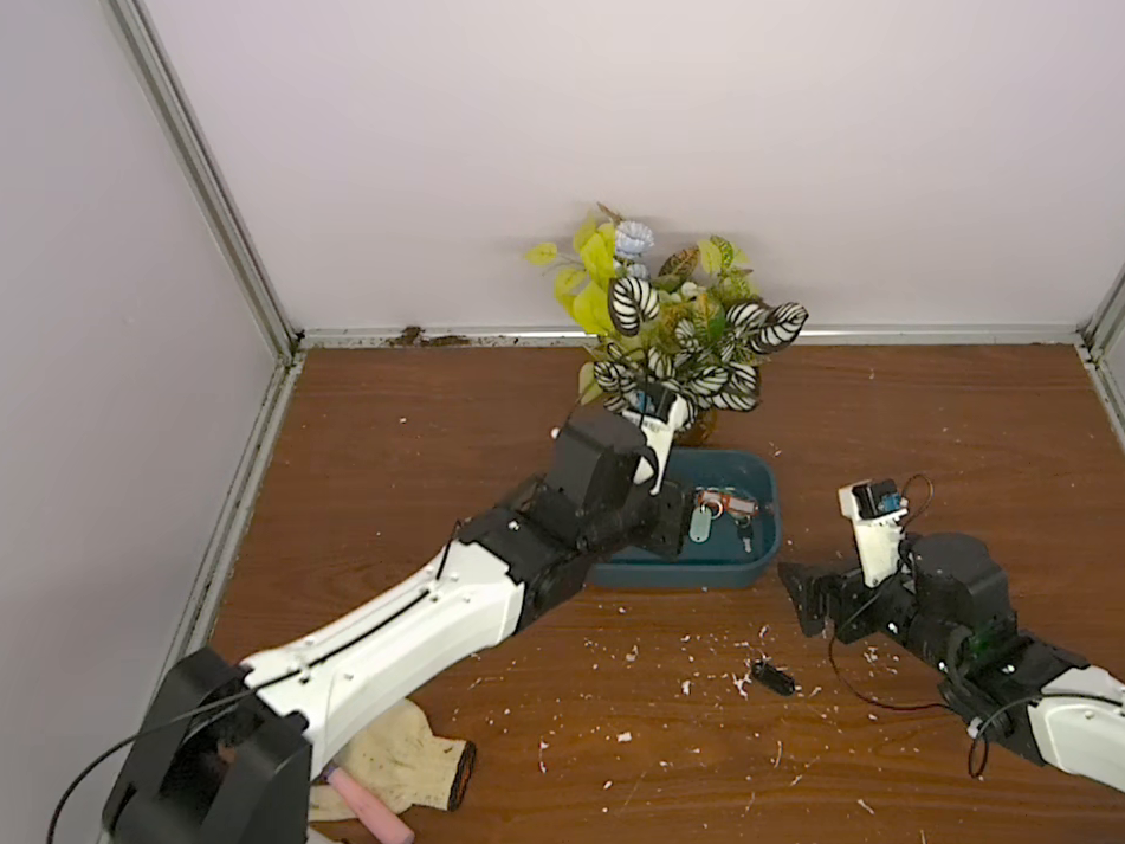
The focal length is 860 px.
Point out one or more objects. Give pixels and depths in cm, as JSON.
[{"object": "black head key", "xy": [768, 675], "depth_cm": 90.9}]
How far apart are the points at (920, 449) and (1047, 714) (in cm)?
55.3
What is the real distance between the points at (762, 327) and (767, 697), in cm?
39.5
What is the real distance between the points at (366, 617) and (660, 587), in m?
0.510
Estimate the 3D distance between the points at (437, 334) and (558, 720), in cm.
63.1
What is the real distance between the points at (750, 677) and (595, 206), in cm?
56.4
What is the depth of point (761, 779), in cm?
85.2
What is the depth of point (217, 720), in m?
0.462
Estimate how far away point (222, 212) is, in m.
1.080
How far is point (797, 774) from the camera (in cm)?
85.1
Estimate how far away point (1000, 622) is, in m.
0.663
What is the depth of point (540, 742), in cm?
87.5
